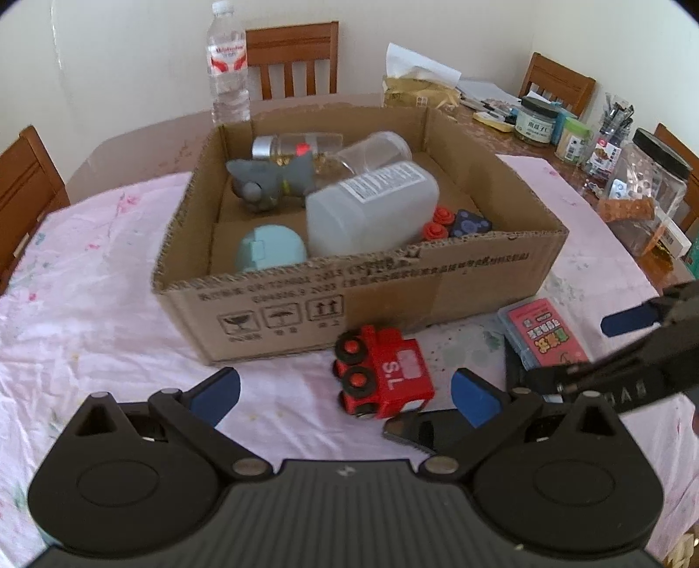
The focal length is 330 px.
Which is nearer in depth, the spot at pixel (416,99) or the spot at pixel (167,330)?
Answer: spot at pixel (167,330)
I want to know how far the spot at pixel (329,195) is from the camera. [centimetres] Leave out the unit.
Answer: 18.5
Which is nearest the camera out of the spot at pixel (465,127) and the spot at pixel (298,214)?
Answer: spot at pixel (298,214)
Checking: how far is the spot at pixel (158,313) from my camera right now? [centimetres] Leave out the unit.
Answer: 22.1
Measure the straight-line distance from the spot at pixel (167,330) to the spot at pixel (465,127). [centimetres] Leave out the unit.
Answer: 52.8
